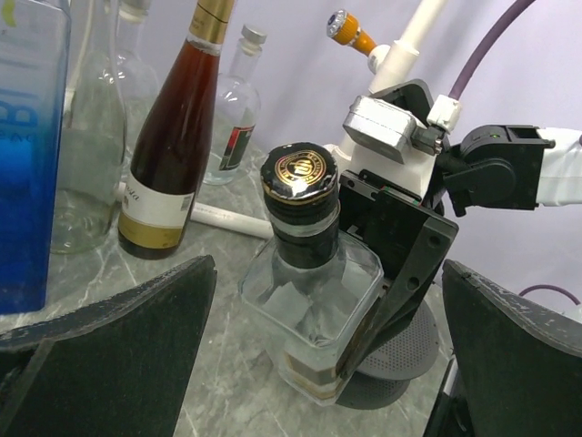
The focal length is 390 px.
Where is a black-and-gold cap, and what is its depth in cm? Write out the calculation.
Position in the image: (300, 175)
Endpoints: (294, 143), (306, 224)
Apparent size = √((306 - 294)² + (224 - 143)²) = 82 px
Physical size ≈ 3.1 cm
Distance = focal length · physical size / apparent size = 390 · 3.1 / 82 = 14.7 cm
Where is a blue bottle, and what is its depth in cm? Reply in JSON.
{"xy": [14, 31], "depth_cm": 22.0}
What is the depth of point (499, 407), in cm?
9.4
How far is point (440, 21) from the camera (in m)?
0.63
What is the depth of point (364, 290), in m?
0.22
